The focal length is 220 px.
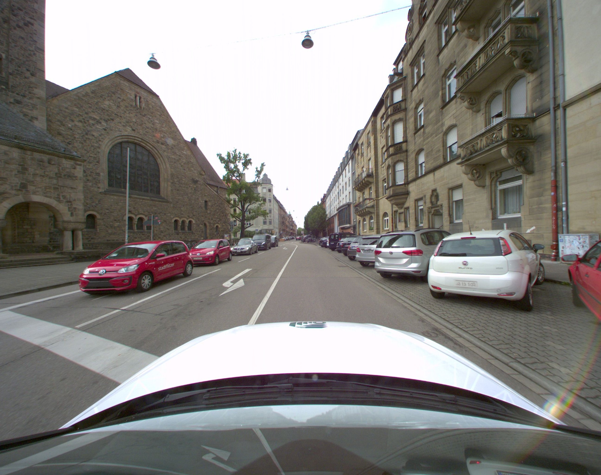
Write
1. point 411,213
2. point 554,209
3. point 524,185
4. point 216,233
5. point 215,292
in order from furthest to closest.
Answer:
point 216,233, point 411,213, point 524,185, point 554,209, point 215,292

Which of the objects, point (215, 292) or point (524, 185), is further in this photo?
point (524, 185)

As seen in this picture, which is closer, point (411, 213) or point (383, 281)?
point (383, 281)

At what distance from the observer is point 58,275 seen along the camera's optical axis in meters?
9.61

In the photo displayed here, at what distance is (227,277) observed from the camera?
28.1 feet

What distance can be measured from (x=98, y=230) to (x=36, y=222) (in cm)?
483

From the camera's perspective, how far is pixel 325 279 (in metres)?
8.05

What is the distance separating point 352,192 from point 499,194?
3154 centimetres

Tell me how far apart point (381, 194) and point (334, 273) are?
62.6ft

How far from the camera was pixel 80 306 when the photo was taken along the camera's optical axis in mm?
5353

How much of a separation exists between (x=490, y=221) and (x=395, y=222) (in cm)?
1149

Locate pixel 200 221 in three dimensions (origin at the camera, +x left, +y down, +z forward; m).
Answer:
(14.89, -2.11, 32.25)

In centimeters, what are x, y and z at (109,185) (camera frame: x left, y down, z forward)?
(1992, -509, 2293)

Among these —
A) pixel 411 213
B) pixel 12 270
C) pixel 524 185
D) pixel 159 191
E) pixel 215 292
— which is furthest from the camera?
pixel 159 191

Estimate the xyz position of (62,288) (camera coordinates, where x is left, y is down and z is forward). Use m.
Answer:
(8.23, 1.77, 7.66)

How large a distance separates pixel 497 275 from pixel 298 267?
835cm

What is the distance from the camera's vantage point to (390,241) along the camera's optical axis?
8163mm

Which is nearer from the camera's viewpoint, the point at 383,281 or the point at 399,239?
the point at 383,281

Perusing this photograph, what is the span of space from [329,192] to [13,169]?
6723 cm

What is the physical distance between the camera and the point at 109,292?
602 cm

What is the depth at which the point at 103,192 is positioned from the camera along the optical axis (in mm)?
22122

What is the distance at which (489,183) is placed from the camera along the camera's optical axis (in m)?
10.8

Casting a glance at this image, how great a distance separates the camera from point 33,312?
5.06m
